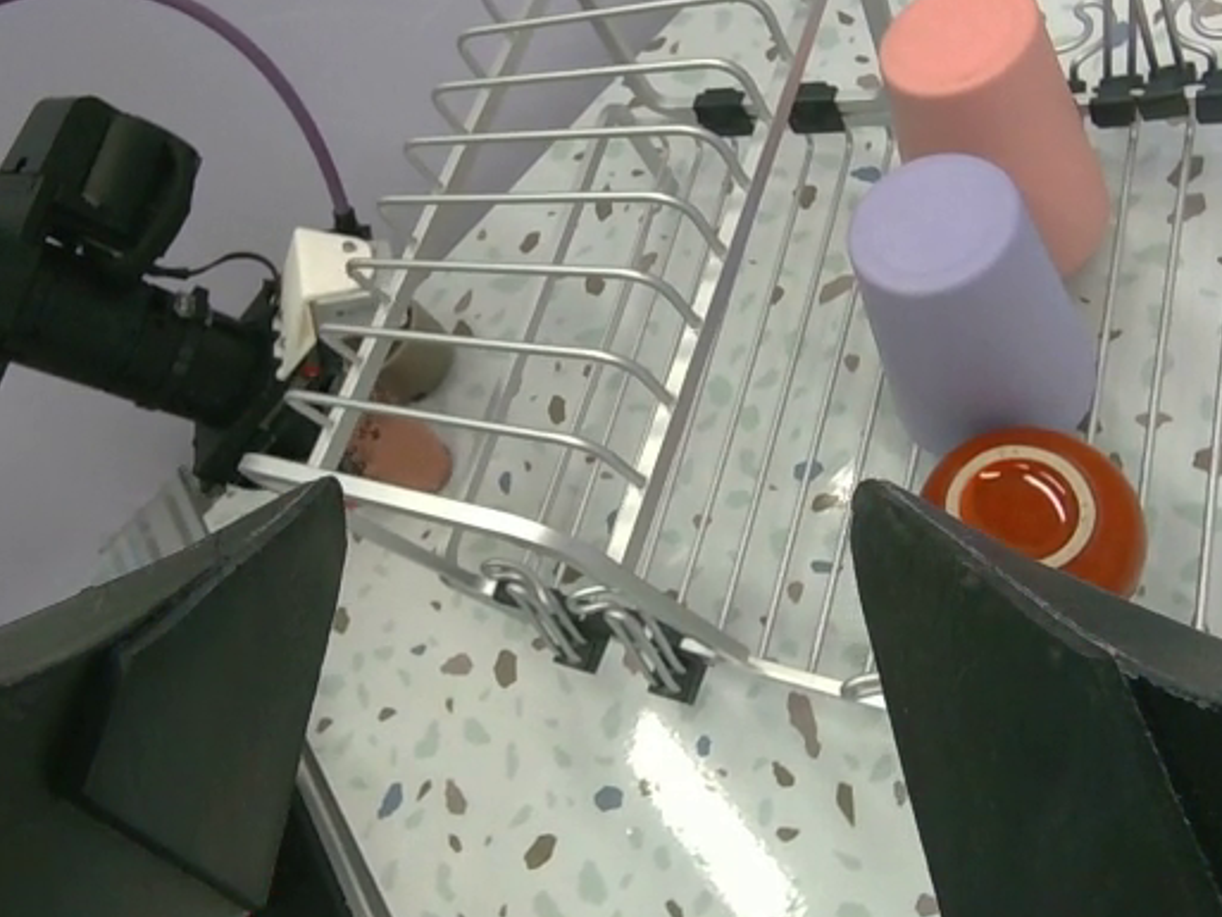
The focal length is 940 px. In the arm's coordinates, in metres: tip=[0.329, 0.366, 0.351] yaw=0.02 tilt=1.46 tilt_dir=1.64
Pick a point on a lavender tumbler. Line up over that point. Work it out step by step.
Lavender tumbler: pixel (984, 341)
Going straight down, the gripper lands at: (955, 804)
Offset right in the picture ≈ 0.061 m
Offset up in the picture ≈ 0.131 m
Picture right, in the arm's axes = (cos(yaw), sin(yaw)) = (cos(0.02), sin(0.02)) = (1.000, 0.020)
Picture up, in the arm's axes = (-sin(yaw), cos(yaw)) = (-0.020, 1.000)
Move = offset right * picture right + offset up * picture up = 0.061 * (1.000, 0.020) + 0.131 * (-0.020, 1.000) = (0.058, 0.132) m
New position = tip + move = (0.329, 0.366) + (0.058, 0.132) = (0.387, 0.498) m
Length of the move = sqrt(0.058^2 + 0.132^2) = 0.144 m
Lined up before the move (within 0.02 m)? 0.144 >= 0.02, so no
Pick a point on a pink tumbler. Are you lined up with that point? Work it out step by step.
Pink tumbler: pixel (975, 79)
Going straight down, the gripper lands at: (955, 804)
Offset right in the picture ≈ 0.081 m
Offset up in the picture ≈ 0.219 m
Picture right, in the arm's axes = (cos(yaw), sin(yaw)) = (cos(0.02), sin(0.02)) = (1.000, 0.020)
Picture up, in the arm's axes = (-sin(yaw), cos(yaw)) = (-0.020, 1.000)
Move = offset right * picture right + offset up * picture up = 0.081 * (1.000, 0.020) + 0.219 * (-0.020, 1.000) = (0.077, 0.221) m
New position = tip + move = (0.329, 0.366) + (0.077, 0.221) = (0.406, 0.587) m
Length of the move = sqrt(0.077^2 + 0.221^2) = 0.234 m
Lined up (within 0.02 m)? 0.234 >= 0.02, so no
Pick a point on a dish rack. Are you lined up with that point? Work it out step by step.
Dish rack: pixel (663, 410)
Going straight down, the gripper lands at: (955, 804)
Offset right in the picture ≈ -0.039 m
Offset up in the picture ≈ 0.095 m
Picture right, in the arm's axes = (cos(yaw), sin(yaw)) = (cos(0.02), sin(0.02)) = (1.000, 0.020)
Picture up, in the arm's axes = (-sin(yaw), cos(yaw)) = (-0.020, 1.000)
Move = offset right * picture right + offset up * picture up = -0.039 * (1.000, 0.020) + 0.095 * (-0.020, 1.000) = (-0.041, 0.094) m
New position = tip + move = (0.329, 0.366) + (-0.041, 0.094) = (0.288, 0.460) m
Length of the move = sqrt((-0.041)^2 + 0.094^2) = 0.103 m
Lined up (within 0.02 m)? 0.103 >= 0.02, so no
